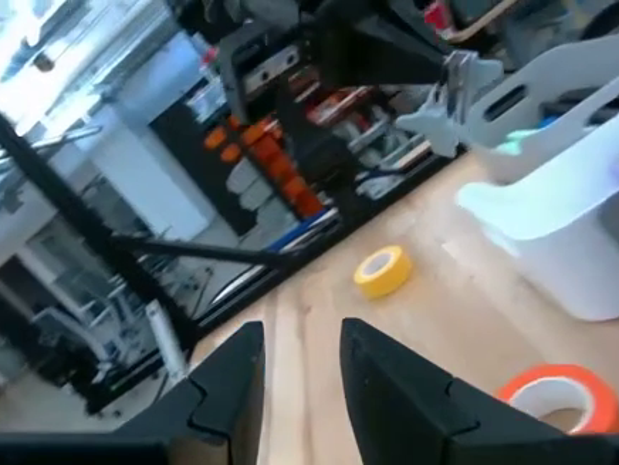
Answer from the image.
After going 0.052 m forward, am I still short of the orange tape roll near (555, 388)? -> Yes
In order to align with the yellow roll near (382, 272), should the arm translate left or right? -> Right
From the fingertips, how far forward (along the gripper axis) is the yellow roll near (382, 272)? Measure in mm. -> 360 mm
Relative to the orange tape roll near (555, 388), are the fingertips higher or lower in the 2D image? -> Higher
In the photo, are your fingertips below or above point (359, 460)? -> Above
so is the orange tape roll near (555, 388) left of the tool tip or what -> No
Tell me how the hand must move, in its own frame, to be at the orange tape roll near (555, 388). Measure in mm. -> Right 158 mm, then down 102 mm, then forward 117 mm
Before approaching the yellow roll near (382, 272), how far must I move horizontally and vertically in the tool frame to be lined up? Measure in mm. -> Right 125 mm, then down 131 mm
